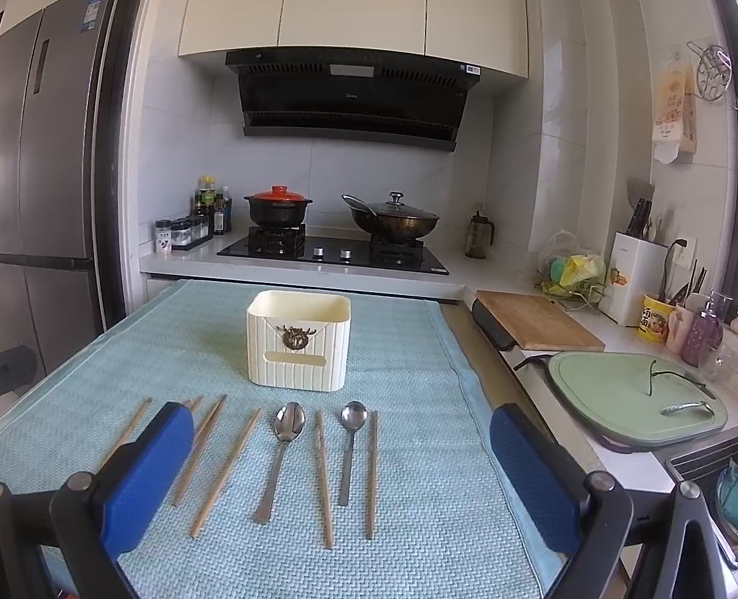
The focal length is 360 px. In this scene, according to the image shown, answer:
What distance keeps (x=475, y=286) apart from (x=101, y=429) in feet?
3.156

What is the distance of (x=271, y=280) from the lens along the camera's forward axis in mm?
1005

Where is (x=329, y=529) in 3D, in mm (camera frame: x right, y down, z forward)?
(-36, 237, 314)

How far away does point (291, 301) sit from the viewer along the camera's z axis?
63.1 cm

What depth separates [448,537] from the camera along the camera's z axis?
319 millimetres

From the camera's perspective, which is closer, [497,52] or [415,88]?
[497,52]

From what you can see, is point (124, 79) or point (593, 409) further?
point (124, 79)

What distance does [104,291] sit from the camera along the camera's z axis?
93.8 cm

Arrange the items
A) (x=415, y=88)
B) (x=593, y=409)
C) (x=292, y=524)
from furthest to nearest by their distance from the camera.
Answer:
(x=415, y=88)
(x=593, y=409)
(x=292, y=524)

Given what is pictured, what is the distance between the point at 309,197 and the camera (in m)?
1.486

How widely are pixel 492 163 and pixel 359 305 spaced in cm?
94.3

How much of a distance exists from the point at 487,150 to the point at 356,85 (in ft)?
2.097

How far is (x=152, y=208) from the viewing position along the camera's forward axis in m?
1.016

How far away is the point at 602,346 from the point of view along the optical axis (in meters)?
0.638

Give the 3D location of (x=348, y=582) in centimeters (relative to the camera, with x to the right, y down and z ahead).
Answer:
(-1.3, 26.1, 25.6)

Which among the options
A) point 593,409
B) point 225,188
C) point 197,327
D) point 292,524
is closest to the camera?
point 292,524

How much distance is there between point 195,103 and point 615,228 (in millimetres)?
1571

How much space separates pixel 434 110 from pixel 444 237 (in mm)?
553

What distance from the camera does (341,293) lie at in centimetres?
100.0

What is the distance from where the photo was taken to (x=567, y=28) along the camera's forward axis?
829 mm

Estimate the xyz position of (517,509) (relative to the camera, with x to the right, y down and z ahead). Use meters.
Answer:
(0.184, 0.251, 0.353)

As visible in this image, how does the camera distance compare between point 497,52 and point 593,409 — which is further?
point 497,52

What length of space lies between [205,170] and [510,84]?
131.8 centimetres
